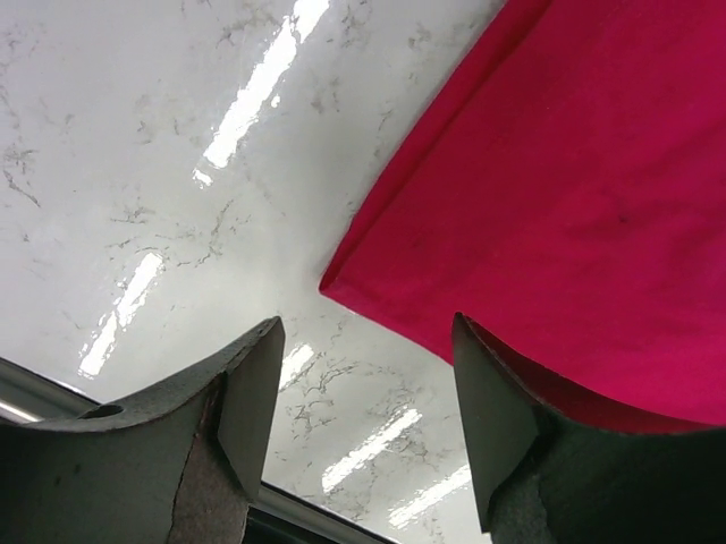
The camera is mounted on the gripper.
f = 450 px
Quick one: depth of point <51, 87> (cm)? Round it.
14 centimetres.
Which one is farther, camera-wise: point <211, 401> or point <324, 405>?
Point <324, 405>.
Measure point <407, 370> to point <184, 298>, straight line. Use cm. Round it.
10 centimetres.
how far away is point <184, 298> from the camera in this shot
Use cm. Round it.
18 centimetres.
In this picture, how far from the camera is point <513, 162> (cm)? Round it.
14 centimetres.
